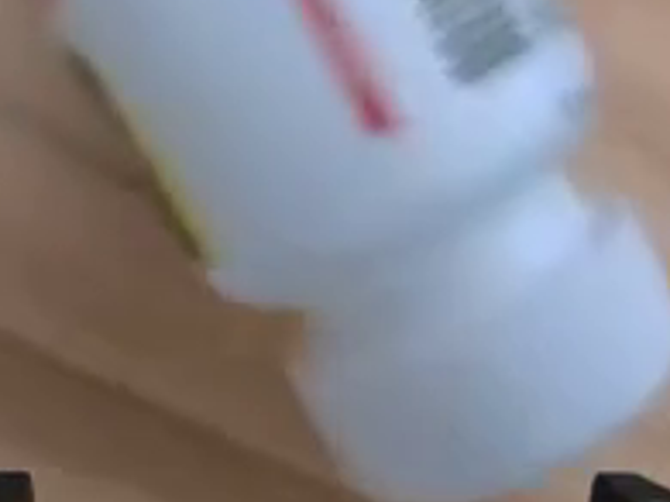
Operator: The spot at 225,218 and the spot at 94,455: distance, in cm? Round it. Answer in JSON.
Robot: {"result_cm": 6}
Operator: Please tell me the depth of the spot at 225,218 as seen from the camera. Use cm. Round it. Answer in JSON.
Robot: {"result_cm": 11}
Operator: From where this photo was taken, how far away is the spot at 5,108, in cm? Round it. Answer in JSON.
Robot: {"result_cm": 15}
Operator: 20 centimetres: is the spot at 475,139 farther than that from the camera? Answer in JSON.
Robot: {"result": false}
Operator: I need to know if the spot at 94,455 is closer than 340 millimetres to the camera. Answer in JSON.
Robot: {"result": true}
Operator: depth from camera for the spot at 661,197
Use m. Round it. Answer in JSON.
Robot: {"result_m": 0.17}
